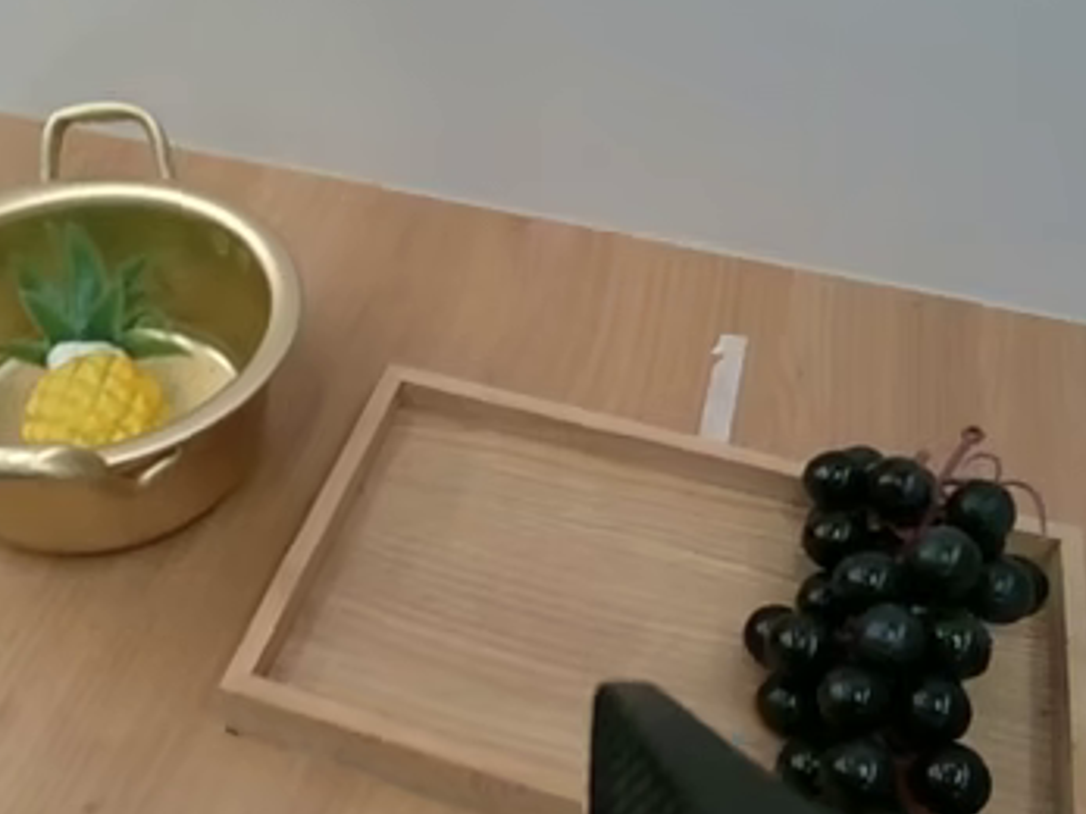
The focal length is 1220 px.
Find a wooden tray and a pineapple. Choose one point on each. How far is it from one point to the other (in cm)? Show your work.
Wooden tray: pixel (543, 583), depth ≈ 42.9 cm
Pineapple: pixel (95, 396), depth ≈ 43.2 cm
Gap in the image plane ≈ 17.1 cm
Depth gap = 43.2 - 42.9 = 0.3 cm
Distance = √(gap in the image plane² + depth gap²) = √(17.1² + 0.3²) = 17.1 cm
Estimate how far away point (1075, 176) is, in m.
0.495
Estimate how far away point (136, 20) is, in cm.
60.1
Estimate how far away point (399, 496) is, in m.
0.459
